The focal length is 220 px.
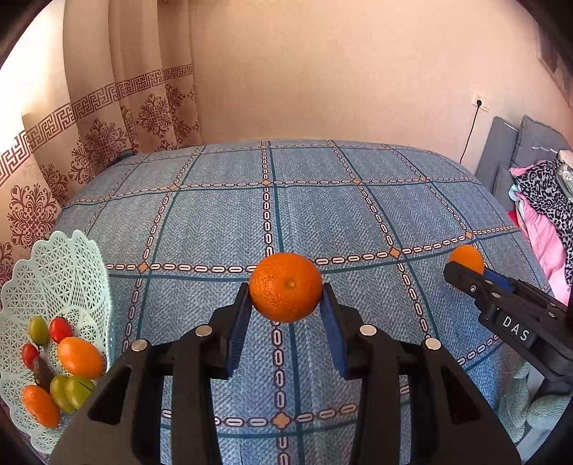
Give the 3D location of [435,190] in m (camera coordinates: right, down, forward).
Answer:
(0.238, -0.069, 0.283)

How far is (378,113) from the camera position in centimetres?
87.1

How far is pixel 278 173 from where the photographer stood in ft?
0.998

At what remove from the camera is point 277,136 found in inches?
37.98

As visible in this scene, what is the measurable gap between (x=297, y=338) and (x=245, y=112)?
97.7cm

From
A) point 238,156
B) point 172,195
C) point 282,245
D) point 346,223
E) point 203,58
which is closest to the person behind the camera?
point 282,245

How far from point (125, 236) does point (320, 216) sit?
0.749 ft

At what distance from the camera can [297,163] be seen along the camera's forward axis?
330 mm

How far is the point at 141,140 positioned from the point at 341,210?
2.090 ft

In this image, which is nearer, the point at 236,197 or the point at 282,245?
the point at 282,245

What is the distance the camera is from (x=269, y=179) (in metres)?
0.293

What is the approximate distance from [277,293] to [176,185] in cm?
24.6

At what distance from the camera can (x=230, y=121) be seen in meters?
0.902

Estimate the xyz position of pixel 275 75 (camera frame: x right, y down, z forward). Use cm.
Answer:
(-3.8, -67.7, 76.0)

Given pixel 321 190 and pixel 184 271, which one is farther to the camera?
pixel 321 190

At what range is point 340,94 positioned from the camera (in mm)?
820

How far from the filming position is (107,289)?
0.353 ft

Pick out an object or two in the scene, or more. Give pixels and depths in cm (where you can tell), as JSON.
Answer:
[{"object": "pale lattice basket", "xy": [61, 257]}, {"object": "worktop", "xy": [358, 221], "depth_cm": 23.6}]
